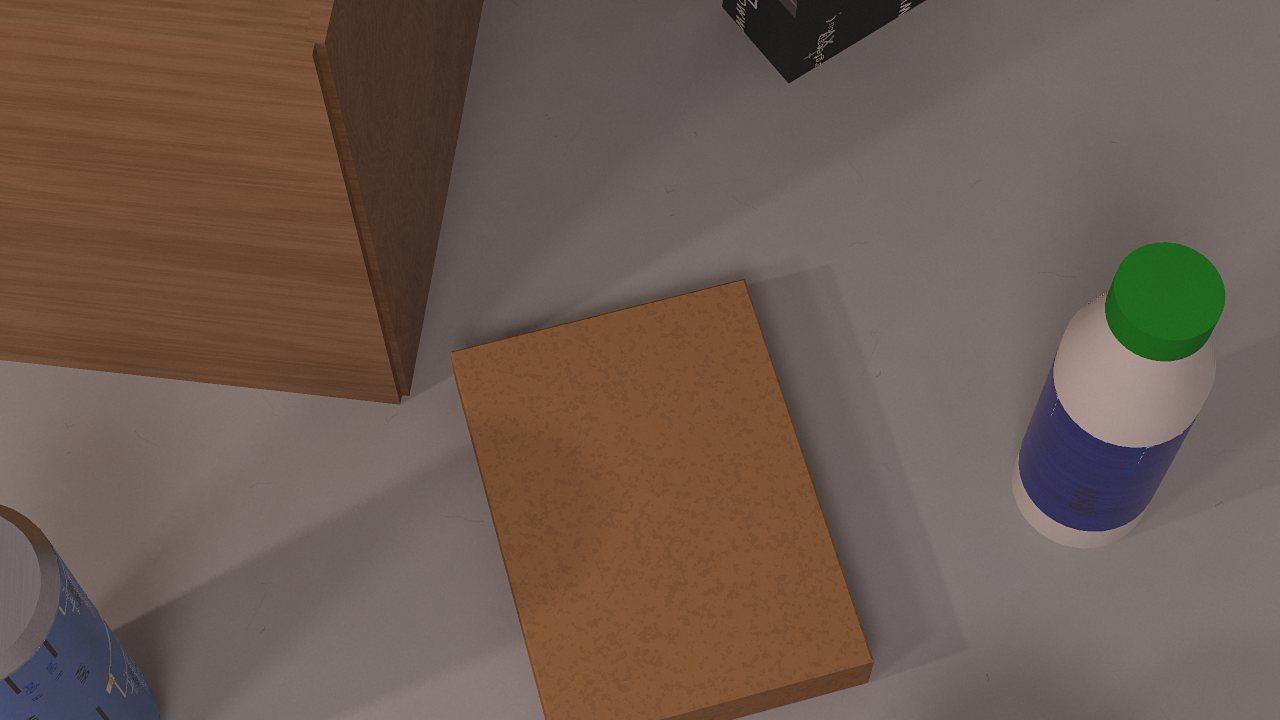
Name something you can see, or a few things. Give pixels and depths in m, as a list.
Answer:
- bottle (1120,397): 0.607 m

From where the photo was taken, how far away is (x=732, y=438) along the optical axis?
0.69 meters

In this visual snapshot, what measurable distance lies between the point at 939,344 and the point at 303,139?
0.829 feet

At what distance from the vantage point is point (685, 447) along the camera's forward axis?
690 mm

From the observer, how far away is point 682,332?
708 mm

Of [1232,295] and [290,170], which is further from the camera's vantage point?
[1232,295]

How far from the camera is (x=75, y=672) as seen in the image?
57.9cm

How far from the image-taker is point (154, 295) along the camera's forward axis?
67.0cm

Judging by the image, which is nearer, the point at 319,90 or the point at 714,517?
the point at 319,90

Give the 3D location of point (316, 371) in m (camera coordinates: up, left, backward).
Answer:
(-0.004, 0.106, -0.707)

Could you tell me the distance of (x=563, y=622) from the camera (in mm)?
665

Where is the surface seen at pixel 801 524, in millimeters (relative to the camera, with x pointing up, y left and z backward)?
(-52, -51, -678)

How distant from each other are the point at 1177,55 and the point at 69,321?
0.40 m

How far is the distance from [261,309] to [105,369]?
0.283 ft

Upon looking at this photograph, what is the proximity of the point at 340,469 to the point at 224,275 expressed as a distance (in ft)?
0.30

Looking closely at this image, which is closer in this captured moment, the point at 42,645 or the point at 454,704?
the point at 42,645

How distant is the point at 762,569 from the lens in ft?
2.21

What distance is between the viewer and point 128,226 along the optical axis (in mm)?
631
